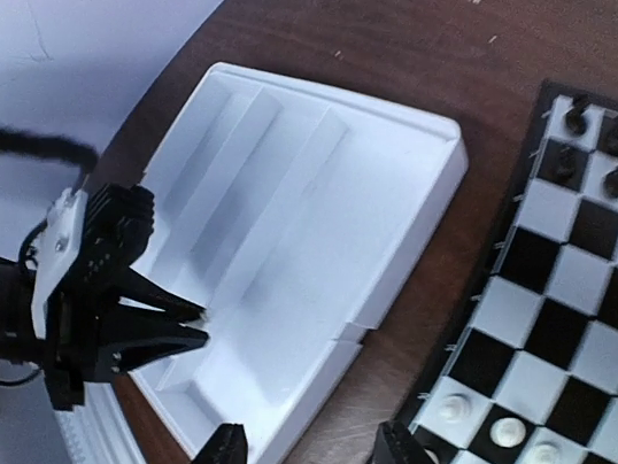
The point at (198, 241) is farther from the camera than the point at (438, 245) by 4.1 inches.
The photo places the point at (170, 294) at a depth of 9.1 inches.
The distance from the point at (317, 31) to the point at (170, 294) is 11.7 inches.
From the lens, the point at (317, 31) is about 14.5 inches away.
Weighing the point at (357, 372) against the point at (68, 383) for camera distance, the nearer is the point at (68, 383).
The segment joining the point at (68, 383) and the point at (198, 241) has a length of 7.8 inches.
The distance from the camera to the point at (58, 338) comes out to 6.4 inches.
